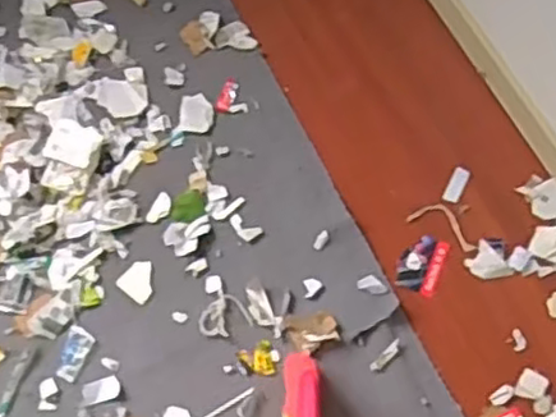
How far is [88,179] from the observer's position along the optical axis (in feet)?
4.789

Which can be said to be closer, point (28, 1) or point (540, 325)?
point (540, 325)

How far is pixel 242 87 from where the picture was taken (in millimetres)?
1487

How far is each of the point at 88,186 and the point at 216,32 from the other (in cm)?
36.6

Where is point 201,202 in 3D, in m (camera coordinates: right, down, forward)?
(-0.135, -0.011, 1.441)

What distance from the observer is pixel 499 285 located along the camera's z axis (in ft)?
4.472

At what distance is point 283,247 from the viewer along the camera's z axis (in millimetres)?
1407

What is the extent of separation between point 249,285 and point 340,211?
20.2cm

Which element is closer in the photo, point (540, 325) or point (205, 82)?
point (540, 325)

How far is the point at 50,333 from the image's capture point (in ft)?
4.588

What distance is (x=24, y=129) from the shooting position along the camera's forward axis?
1.489 meters

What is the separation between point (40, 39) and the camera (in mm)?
1531

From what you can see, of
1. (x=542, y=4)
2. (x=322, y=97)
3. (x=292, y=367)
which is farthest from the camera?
(x=322, y=97)

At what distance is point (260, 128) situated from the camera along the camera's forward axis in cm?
146.7

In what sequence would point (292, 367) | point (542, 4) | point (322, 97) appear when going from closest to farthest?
point (542, 4) → point (292, 367) → point (322, 97)

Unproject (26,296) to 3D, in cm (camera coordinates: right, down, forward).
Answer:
(-42.9, 14.8, 141.6)

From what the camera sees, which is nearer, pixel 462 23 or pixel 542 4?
pixel 542 4

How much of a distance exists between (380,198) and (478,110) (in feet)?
0.791

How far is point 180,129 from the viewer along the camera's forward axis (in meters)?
1.480

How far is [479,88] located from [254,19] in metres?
0.439

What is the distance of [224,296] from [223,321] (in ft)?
0.140

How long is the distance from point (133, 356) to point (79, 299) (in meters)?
0.135

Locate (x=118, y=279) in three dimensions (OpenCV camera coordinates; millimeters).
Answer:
(-275, 121, 1422)
